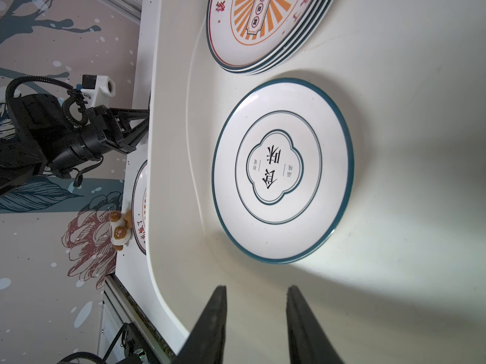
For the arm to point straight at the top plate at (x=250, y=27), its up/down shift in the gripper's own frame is 12.8 centimetres up.
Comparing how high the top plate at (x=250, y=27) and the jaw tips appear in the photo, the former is higher.
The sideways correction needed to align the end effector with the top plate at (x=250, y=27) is 0.3 centimetres to the left.
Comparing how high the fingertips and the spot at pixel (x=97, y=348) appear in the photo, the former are higher.
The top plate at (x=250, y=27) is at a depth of 24.0 centimetres.
